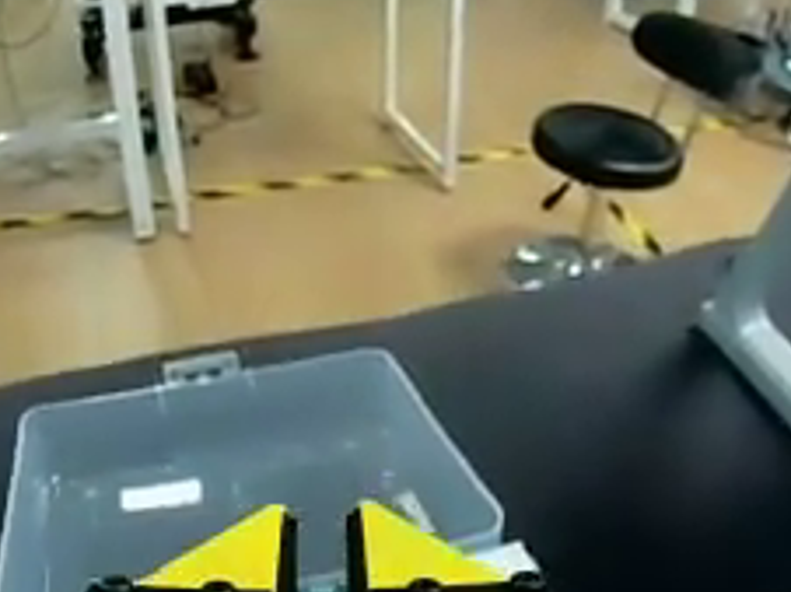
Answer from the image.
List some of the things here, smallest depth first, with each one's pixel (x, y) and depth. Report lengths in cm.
- black stool: [719, 64], 129.4 cm
- black stool: [600, 148], 134.8 cm

